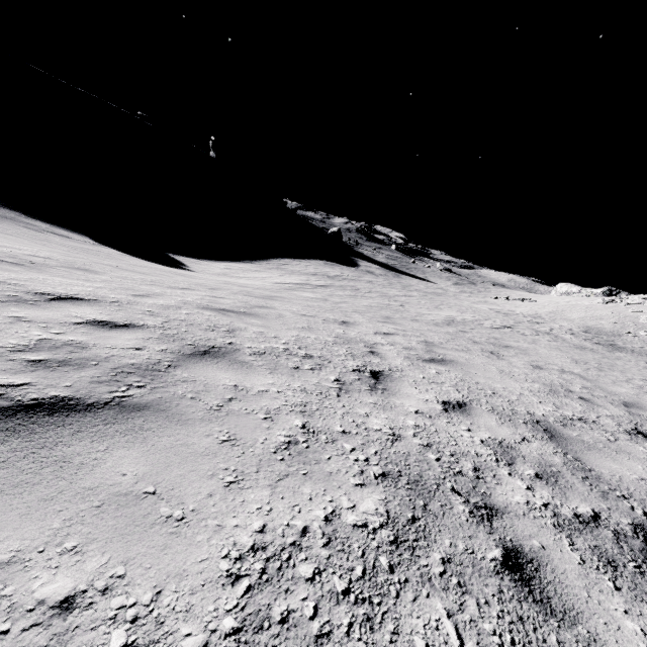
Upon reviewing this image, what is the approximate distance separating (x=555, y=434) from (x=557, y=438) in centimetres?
13

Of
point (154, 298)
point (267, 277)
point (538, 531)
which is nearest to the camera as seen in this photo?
point (538, 531)

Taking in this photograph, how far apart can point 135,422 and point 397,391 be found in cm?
287

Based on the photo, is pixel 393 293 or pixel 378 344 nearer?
pixel 378 344

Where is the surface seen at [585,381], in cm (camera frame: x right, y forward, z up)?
(635, 783, -141)

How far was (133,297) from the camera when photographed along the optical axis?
5.11 metres

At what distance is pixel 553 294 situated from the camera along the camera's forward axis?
2387 inches

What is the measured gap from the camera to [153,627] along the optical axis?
1.04 metres

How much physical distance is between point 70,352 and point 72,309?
1.39 m

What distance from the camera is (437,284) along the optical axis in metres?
56.8

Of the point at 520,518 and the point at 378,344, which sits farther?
the point at 378,344

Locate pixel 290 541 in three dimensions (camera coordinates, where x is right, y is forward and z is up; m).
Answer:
(-0.15, 1.49, -1.00)

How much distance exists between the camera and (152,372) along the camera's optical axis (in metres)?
2.74

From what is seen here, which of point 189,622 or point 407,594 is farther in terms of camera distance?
point 407,594

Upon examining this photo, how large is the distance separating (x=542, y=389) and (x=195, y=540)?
6.56m

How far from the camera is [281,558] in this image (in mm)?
1394

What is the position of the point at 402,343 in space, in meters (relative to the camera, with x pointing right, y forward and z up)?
(1.80, 7.35, -0.45)

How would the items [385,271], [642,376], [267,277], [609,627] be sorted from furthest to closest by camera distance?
[385,271] > [267,277] > [642,376] > [609,627]

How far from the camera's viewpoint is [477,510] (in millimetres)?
2105

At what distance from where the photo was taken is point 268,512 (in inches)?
63.6

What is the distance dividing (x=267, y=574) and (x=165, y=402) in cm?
143

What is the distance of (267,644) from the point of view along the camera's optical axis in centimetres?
108

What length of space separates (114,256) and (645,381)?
2186cm
